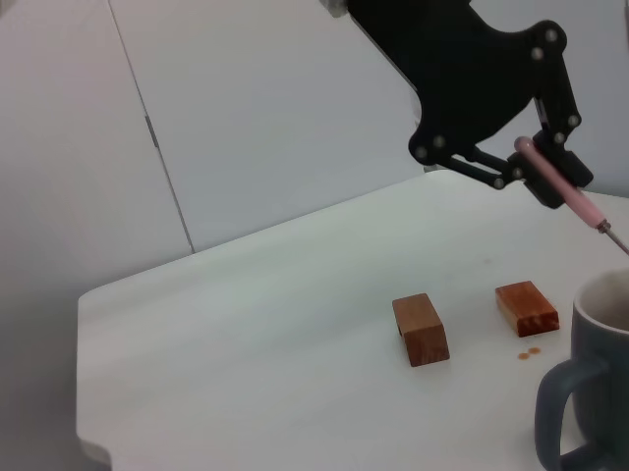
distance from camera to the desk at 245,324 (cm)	58.6
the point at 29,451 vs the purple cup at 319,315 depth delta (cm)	no purple cup in view
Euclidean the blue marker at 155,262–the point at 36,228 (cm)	not in this picture
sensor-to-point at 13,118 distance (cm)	76.9
